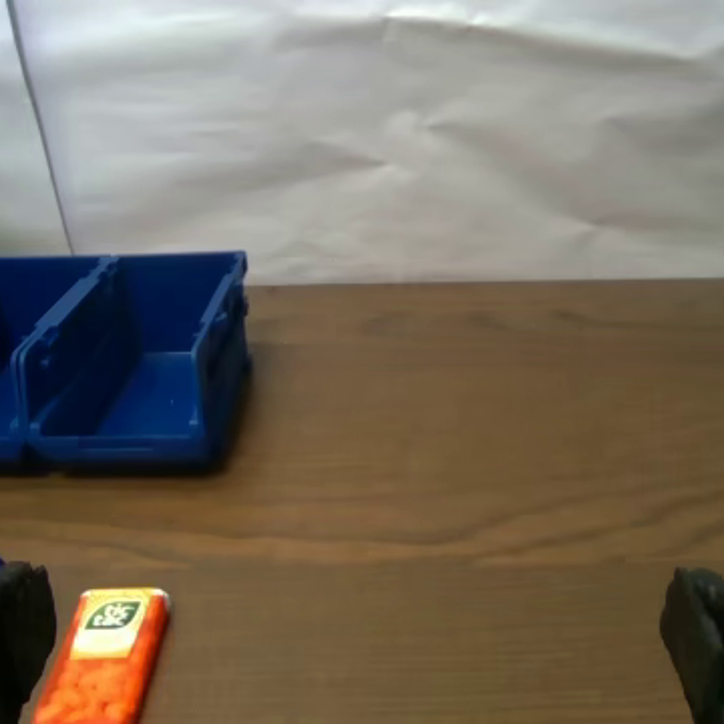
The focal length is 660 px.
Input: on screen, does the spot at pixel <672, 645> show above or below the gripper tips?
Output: In the photo, the spot at pixel <672, 645> is below the gripper tips.
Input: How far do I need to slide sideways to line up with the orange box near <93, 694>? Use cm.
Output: I'd say 10.4 centimeters left.
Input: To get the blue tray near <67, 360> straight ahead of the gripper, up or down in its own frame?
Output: Move down.
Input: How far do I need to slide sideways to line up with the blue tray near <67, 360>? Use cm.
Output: I'd say 17.9 centimeters left.
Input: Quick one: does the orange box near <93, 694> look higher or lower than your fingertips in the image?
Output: In the image, the orange box near <93, 694> appears lower than the fingertips.
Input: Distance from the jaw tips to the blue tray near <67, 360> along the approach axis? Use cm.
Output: Close to 26.4 centimeters.
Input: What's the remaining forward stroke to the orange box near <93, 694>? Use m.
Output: Around 0.083 meters forward.
